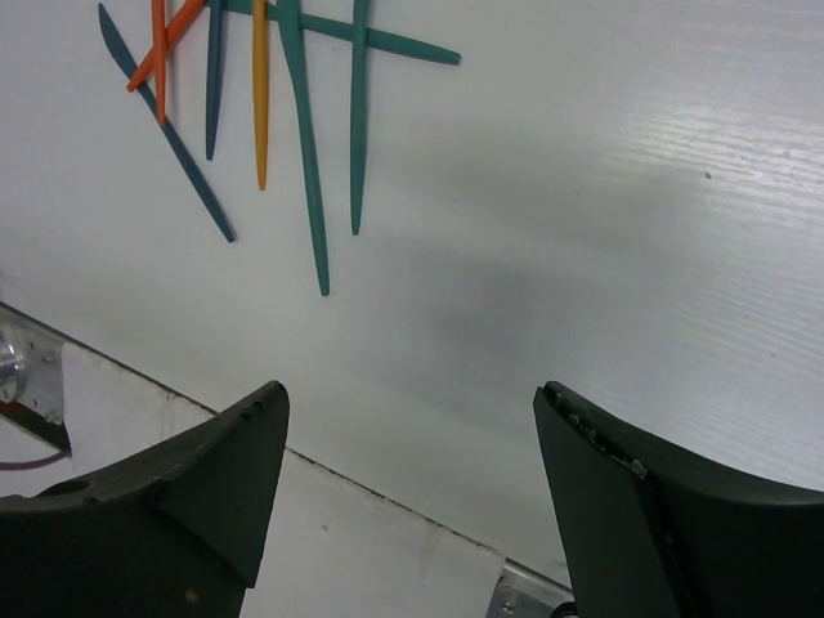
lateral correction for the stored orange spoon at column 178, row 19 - Left by 14.4 cm.
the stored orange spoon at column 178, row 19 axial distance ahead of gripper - 26.0 cm.
